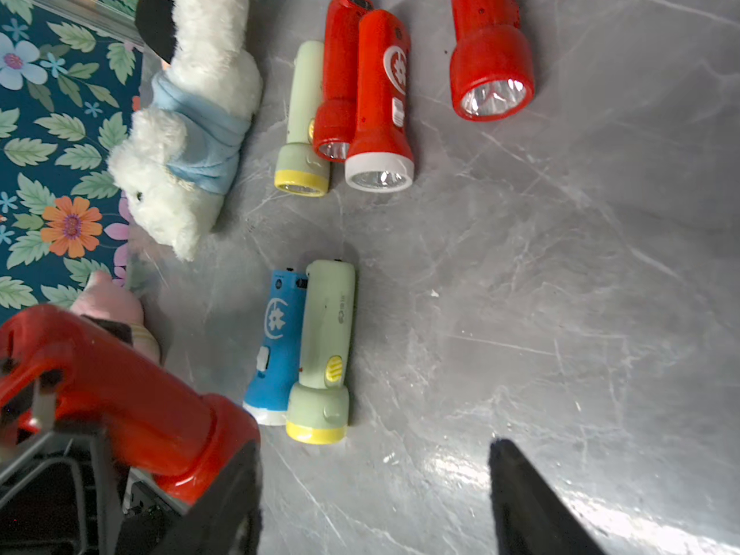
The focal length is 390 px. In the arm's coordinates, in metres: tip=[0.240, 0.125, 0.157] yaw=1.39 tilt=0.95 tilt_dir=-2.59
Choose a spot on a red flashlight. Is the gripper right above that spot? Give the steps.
Red flashlight: at (334, 121)
Where the gripper would land: (564, 389)
Gap right in the picture ≈ -0.129 m
Gap up in the picture ≈ 0.166 m
Picture right, in the arm's axes = (cos(yaw), sin(yaw)) = (cos(1.39), sin(1.39)) = (0.180, 0.984)
Picture up, in the arm's axes = (-sin(yaw), cos(yaw)) = (-0.984, 0.180)
Move = gap right * picture right + gap up * picture up = -0.129 * (0.180, 0.984) + 0.166 * (-0.984, 0.180) = (-0.187, -0.097) m
Goal = tip + move = (0.240, 0.125) + (-0.187, -0.097) = (0.053, 0.028) m
Length of the move = sqrt((-0.187)^2 + (-0.097)^2) = 0.211 m
Lined up (within 0.02 m)? 0.211 >= 0.02, so no
